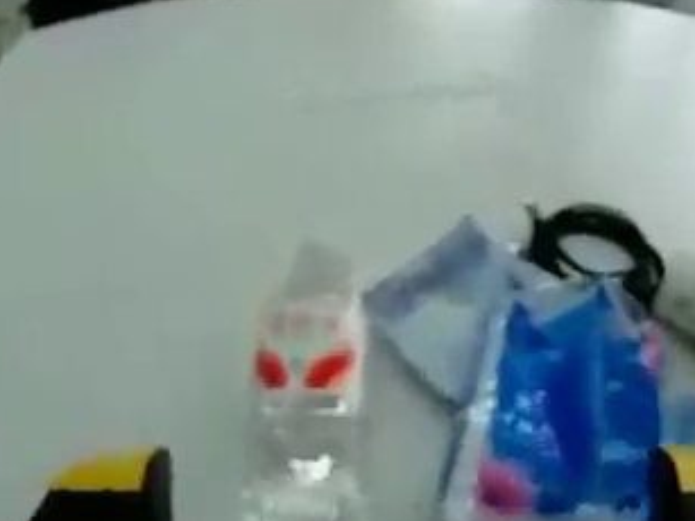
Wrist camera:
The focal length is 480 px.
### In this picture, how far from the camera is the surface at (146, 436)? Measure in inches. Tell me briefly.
The surface at (146, 436) lies at roughly 8.7 inches from the camera.

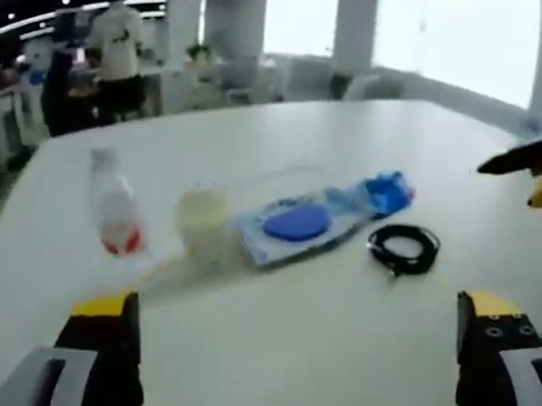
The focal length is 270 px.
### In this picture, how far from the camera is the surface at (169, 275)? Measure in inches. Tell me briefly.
The surface at (169, 275) lies at roughly 12.5 inches from the camera.

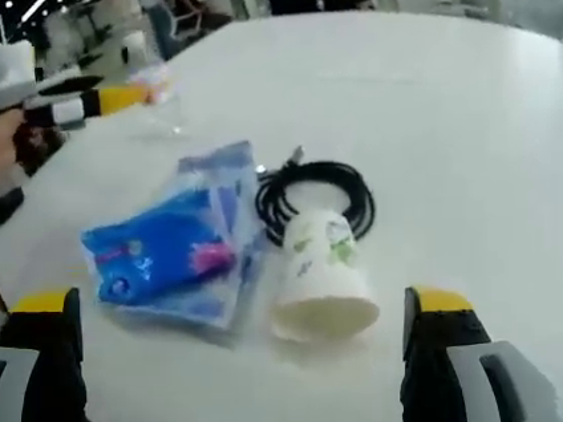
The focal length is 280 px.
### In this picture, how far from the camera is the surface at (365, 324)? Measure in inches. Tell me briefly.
The surface at (365, 324) lies at roughly 6.7 inches from the camera.

